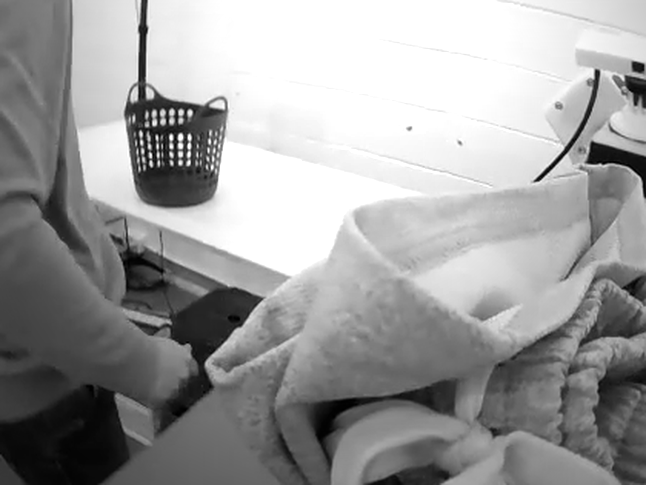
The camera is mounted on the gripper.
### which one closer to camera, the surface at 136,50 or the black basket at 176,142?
the black basket at 176,142

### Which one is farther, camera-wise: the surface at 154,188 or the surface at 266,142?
the surface at 266,142

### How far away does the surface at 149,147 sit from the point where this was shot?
3.9 ft

